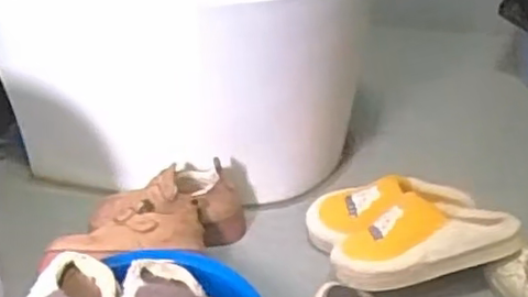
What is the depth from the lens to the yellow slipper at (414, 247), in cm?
95.4
